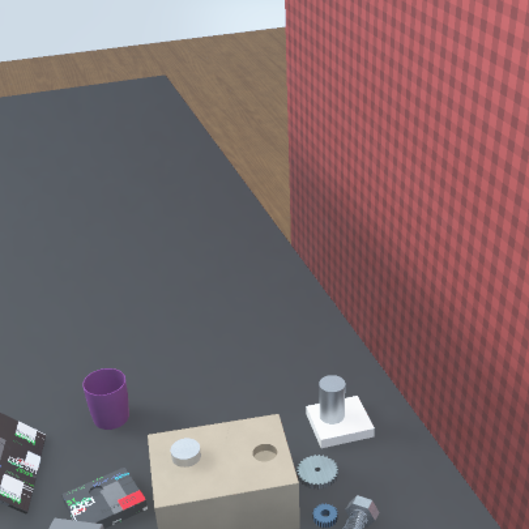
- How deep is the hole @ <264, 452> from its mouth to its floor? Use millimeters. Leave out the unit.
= 11
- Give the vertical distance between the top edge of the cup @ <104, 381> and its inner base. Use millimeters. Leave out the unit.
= 55
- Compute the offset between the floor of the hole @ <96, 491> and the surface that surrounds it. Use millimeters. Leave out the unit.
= 4
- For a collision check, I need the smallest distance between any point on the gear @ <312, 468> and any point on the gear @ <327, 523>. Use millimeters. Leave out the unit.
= 30
